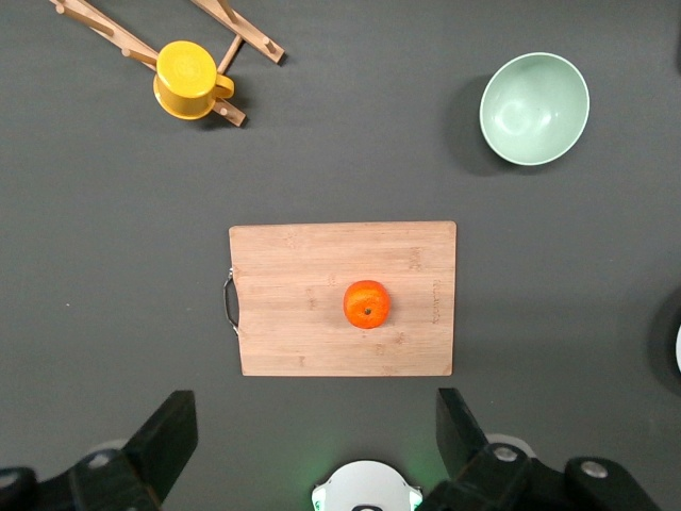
(1) If the wrist camera rolled 180 degrees about its lens axis, on which side of the orange at <367, 298> would the yellow cup at <187, 80> appear, right or left?
Solution: right
(2) Which would leave more of the scene visible when the robot holds it up to its camera, the yellow cup at <187, 80> or the wooden cutting board at <294, 270>?
Solution: the yellow cup
(3) Would a negative result for the width of the green bowl at <535, 100> minus the width of the orange at <367, 298> indicate a calculation mistake?
Solution: yes
(4) Moving the green bowl at <535, 100> which way, left or right, would make it more off-centre in the picture?
Solution: right
